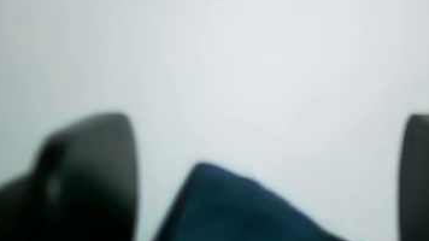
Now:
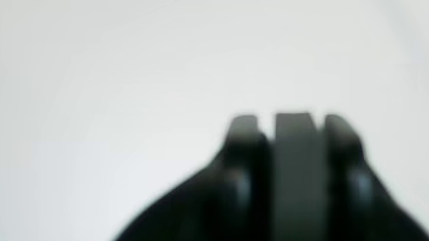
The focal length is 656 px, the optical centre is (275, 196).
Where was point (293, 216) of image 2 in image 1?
moved
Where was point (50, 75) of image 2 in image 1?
out of view
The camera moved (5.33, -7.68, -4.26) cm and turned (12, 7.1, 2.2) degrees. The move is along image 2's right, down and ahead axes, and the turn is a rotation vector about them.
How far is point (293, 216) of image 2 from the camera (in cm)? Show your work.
Same point in image 1: it moved, so can't triangulate
Estimated depth ≈ 10.3 cm
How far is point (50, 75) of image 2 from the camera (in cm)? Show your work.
Same point in image 1: out of view, so can't triangulate
Estimated depth ≈ 26.9 cm
